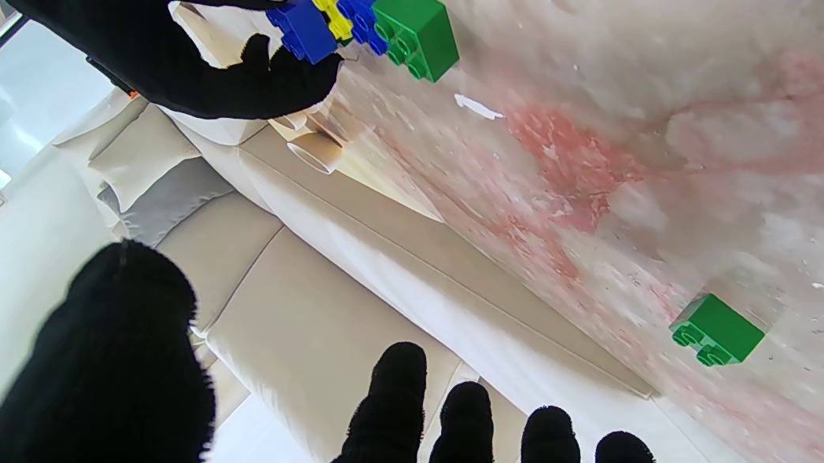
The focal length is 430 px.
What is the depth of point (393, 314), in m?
0.593
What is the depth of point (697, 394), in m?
0.381
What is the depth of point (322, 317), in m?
0.606
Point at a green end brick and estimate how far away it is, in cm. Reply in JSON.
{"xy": [413, 22], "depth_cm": 18.8}
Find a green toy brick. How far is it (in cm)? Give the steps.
Position in the image: (710, 328)
Edges: (696, 356), (734, 310)
Size in the image = √((734 − 696)² + (356 − 310)²) = 60 px
Actual size ≈ 3.3 cm
Distance from the camera = focal length × actual size / size in the image = 430 × 3.3 / 60 = 23.6 cm
